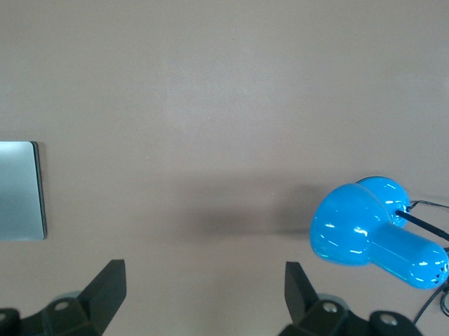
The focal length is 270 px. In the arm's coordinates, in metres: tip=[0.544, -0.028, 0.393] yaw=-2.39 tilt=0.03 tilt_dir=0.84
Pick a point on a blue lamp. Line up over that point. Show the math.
Blue lamp: at (358, 230)
Going straight down, the gripper lands at: (224, 175)
Error right in the picture ≈ 0.167 m
Error up in the picture ≈ -0.037 m
Picture right, in the arm's axes = (cos(yaw), sin(yaw)) = (cos(-2.39), sin(-2.39)) = (-0.731, -0.683)
Picture up, in the arm's axes = (-sin(yaw), cos(yaw)) = (0.683, -0.731)
Move = error right × picture right + error up × picture up = 0.167 × (-0.731, -0.683) + (-0.037) × (0.683, -0.731) = (-0.147, -0.087) m
Goal = tip + move = (0.544, -0.028) + (-0.147, -0.087) = (0.397, -0.115) m
Distance to move = √((-0.147)² + (-0.087)²) = 0.171 m
Lined up before the move (within 0.02 m)? 0.171 ≥ 0.02, so no
